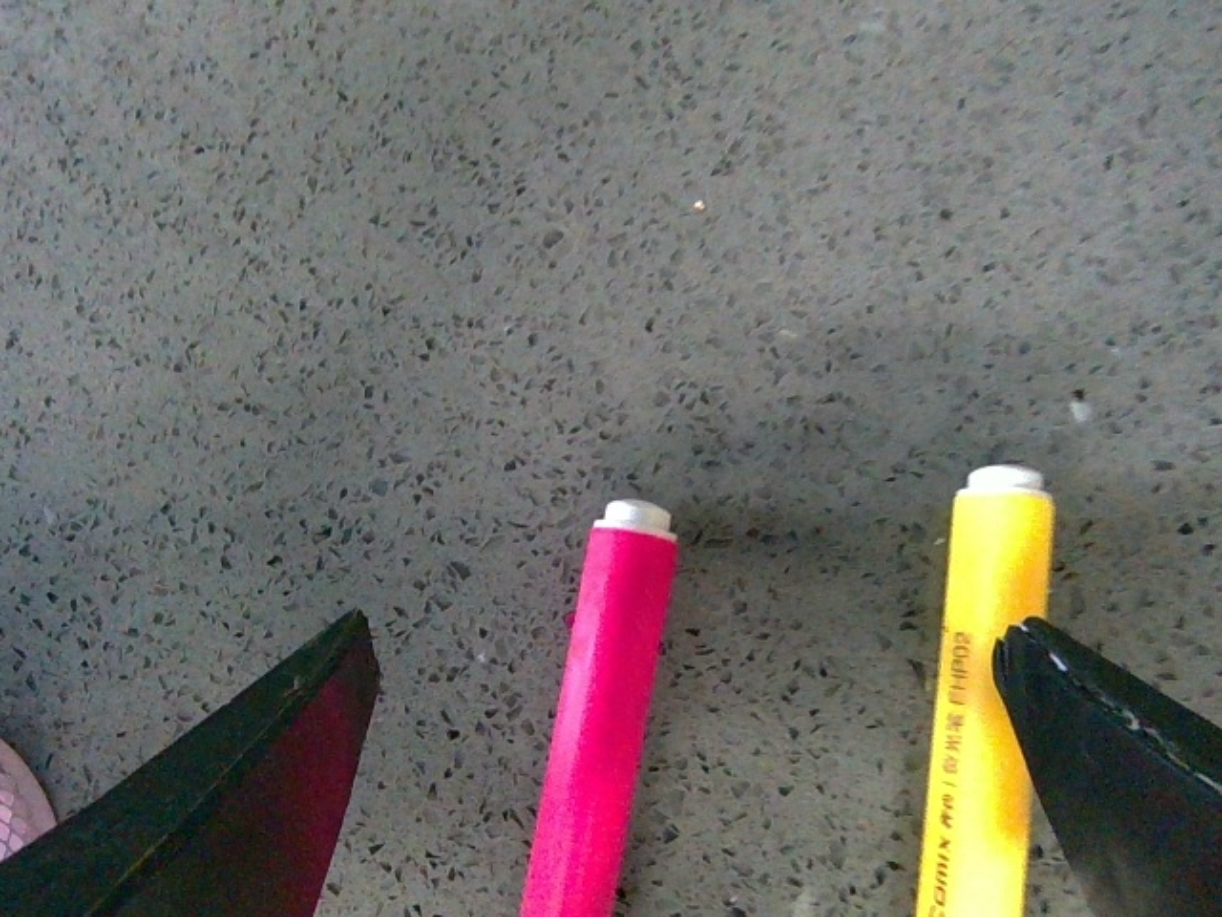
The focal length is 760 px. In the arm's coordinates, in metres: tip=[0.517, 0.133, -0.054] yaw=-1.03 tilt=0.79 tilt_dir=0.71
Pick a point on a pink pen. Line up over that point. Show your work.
Pink pen: at (634, 553)
Spot straight below the gripper: (688, 645)
Error right in the image ≈ -0.008 m
Error up in the image ≈ 0.014 m
Image right, in the arm's axes = (cos(yaw), sin(yaw)) = (cos(-1.03), sin(-1.03)) = (0.515, -0.857)
Image up, in the arm's axes = (-sin(yaw), cos(yaw)) = (0.857, 0.515)
Move = error right * image right + error up * image up = -0.008 * (0.515, -0.857) + 0.014 * (0.857, 0.515) = (0.008, 0.014) m
Goal = tip + move = (0.517, 0.133) + (0.008, 0.014) = (0.525, 0.147) m
Length of the move = sqrt(0.008^2 + 0.014^2) = 0.016 m
Lined up before moving (within 0.02 m)? 0.016 < 0.02, so yes
